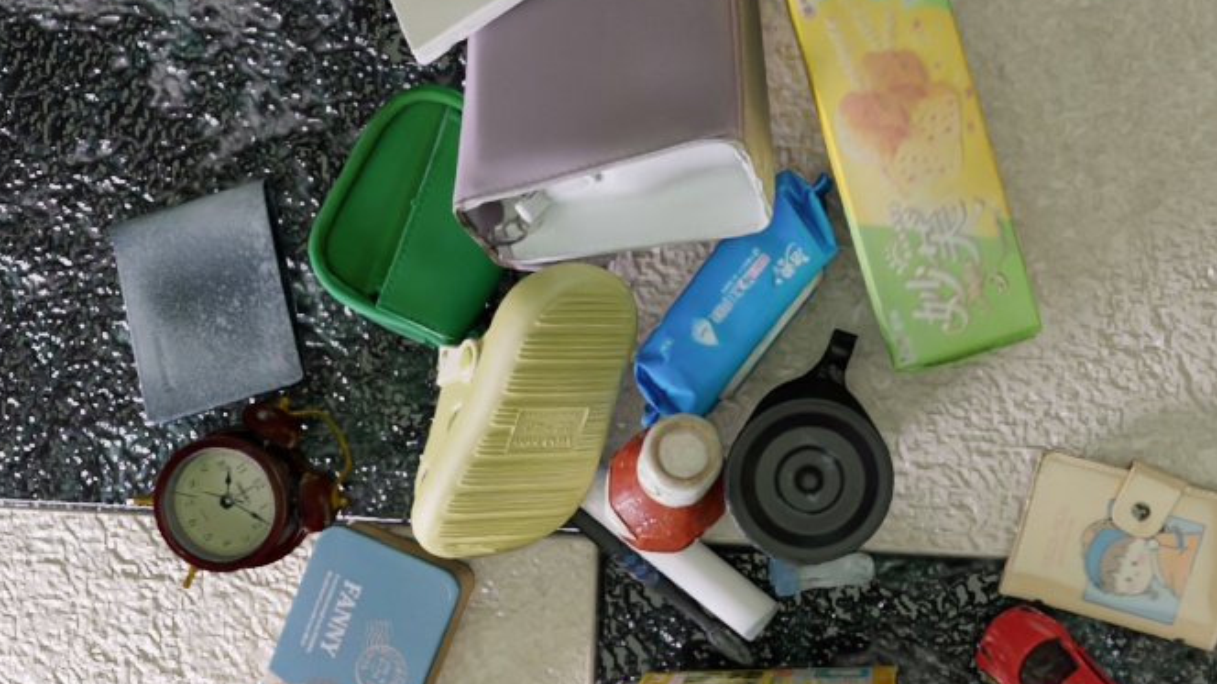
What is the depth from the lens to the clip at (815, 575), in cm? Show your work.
Edges: (769, 579), (875, 570)
Real size parallel to the image plane ≈ 5.7 cm
Apparent size = √((875 - 769)² + (579 - 570)²) = 106 px
Focal length ≈ 1680 px
Distance from the camera = focal length · real size / apparent size = 1680 · 5.7 / 106 = 90.3 cm
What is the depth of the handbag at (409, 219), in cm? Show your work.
Edges: (424, 85), (424, 344)
Real size parallel to the image plane ≈ 13.8 cm
Apparent size = 344 - 85 = 259 px
Distance from the camera = focal length · real size / apparent size = 1680 · 13.8 / 259 = 89.5 cm
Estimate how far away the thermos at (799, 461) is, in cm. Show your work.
Edges: (836, 330), (834, 560)
Real size parallel to the image plane ≈ 10.7 cm
Apparent size = √((836 - 834)² + (560 - 330)²) = 230 px
Distance from the camera = focal length · real size / apparent size = 1680 · 10.7 / 230 = 78.2 cm
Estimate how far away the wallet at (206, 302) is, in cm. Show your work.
Edges: (182, 203), (226, 406)
Real size parallel to the image plane ≈ 11.4 cm
Apparent size = √((226 - 182)² + (406 - 203)²) = 208 px
Distance from the camera = focal length · real size / apparent size = 1680 · 11.4 / 208 = 92.1 cm
